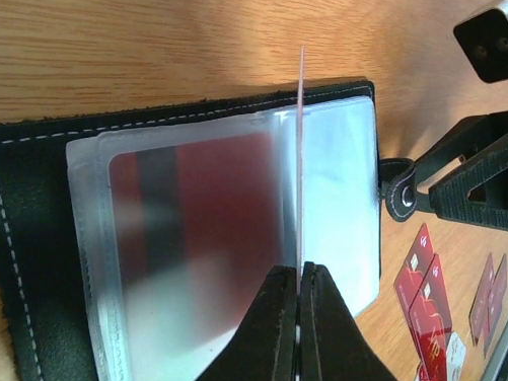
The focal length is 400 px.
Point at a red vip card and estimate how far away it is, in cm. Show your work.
Location: (478, 311)
Edge pixels: (473, 341), (490, 254)
Apparent size = sqrt((490 - 473)^2 + (341 - 254)^2) = 89 px
Real size: about 9.0 cm
Distance = focal length * real size / apparent size = 400 * 9.0 / 89 = 40.4 cm
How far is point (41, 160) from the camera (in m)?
0.083
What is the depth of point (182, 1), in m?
0.110
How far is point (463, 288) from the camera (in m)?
0.353
